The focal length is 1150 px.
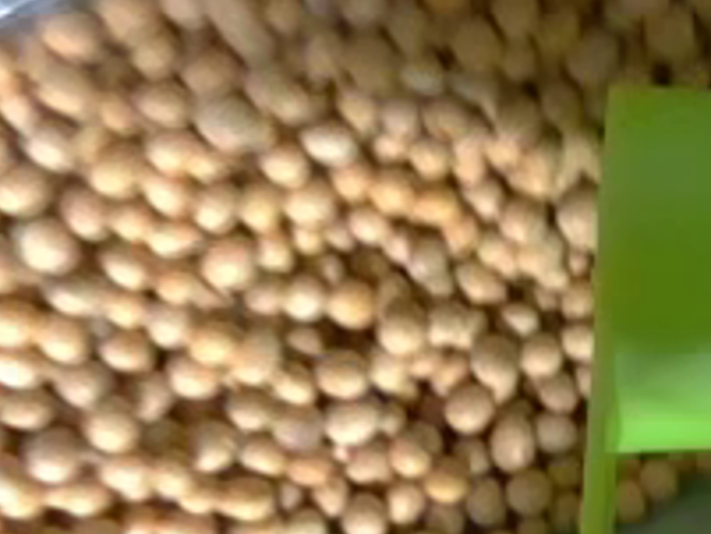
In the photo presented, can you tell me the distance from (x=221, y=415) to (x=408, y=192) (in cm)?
4.0

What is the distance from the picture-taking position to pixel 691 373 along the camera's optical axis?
4.36 inches

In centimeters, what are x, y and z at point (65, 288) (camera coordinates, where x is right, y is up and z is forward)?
(-3.5, -0.3, 15.3)

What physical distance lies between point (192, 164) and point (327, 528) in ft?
0.18

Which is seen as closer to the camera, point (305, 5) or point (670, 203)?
point (670, 203)

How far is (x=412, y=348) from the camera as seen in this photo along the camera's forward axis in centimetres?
15.7

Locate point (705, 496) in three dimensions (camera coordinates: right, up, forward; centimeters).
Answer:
(5.1, -3.3, 15.9)

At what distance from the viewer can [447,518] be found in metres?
0.17

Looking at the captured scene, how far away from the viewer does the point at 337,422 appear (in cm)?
15.9

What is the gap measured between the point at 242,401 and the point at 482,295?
0.04m

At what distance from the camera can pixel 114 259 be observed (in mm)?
154

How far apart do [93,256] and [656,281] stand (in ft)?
0.25

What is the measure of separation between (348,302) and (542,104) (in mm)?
37

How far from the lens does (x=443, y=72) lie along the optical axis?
0.15 metres

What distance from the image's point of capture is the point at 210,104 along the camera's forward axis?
150mm

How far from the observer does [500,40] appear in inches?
5.88

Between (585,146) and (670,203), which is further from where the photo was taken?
(585,146)

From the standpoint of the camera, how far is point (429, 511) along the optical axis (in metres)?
0.17

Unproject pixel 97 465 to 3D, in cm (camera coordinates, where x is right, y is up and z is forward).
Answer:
(-3.3, -2.6, 15.9)
